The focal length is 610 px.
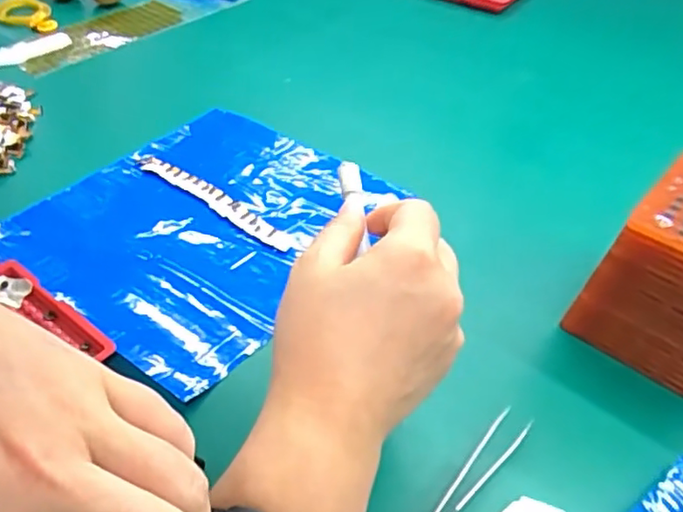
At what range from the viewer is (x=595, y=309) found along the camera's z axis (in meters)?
0.345

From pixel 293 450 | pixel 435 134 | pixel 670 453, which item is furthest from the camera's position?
pixel 435 134

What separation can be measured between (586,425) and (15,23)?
0.603 m

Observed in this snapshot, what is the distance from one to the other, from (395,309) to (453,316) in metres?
0.028

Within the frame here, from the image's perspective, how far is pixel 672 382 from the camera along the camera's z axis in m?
0.336

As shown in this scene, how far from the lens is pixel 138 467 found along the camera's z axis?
0.150 m

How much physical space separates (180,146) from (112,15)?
26.2 centimetres

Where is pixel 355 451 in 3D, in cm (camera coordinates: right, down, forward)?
(0.4, 6.8, 20.8)

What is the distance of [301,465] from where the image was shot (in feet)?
0.655

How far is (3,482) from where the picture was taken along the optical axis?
0.128 meters

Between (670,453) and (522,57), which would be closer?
(670,453)

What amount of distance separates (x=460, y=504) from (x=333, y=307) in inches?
4.32

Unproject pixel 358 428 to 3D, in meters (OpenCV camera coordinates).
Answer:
(0.005, 0.061, 0.212)

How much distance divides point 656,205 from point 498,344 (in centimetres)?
9.8

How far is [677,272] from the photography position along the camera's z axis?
1.016ft

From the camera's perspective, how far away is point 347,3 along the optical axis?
2.267 ft

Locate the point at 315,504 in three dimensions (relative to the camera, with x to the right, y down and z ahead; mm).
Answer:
(-9, 81, 193)

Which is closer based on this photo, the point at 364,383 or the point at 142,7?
the point at 364,383

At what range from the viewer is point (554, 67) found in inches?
24.41

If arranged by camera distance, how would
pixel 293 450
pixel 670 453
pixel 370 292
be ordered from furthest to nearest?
1. pixel 670 453
2. pixel 370 292
3. pixel 293 450

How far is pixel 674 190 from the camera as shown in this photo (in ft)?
1.090

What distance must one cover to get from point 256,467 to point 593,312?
22.1cm
